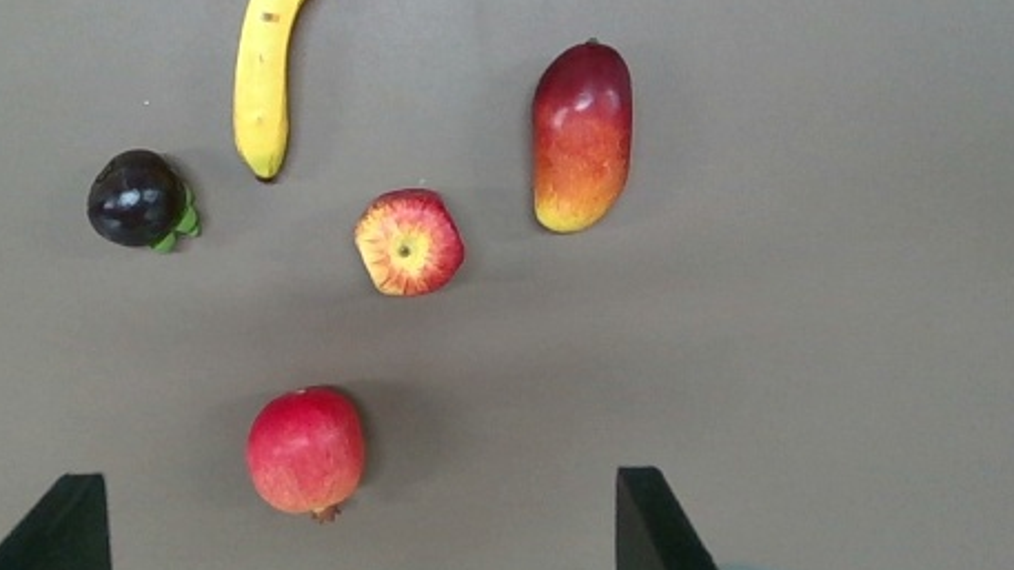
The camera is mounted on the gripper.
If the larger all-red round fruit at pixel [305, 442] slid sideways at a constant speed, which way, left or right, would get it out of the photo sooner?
left

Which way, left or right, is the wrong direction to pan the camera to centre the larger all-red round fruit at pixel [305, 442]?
right

